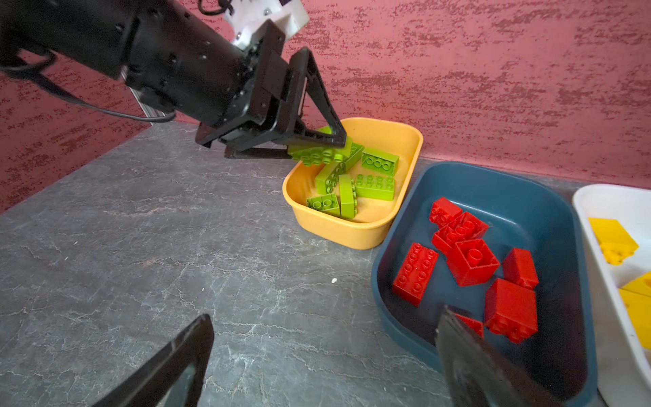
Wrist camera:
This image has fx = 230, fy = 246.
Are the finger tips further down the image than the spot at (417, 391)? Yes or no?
No.
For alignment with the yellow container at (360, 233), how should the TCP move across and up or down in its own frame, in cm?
Right 5.0 centimeters, down 7.3 centimeters.
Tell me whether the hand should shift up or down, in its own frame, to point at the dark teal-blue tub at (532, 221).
Down.
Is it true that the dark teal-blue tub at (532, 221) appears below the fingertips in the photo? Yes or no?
No.
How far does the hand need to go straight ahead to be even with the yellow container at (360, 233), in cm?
About 16.5 centimeters.
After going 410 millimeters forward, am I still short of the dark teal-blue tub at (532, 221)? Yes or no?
No.
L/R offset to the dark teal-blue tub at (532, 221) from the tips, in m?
Right 0.274 meters.
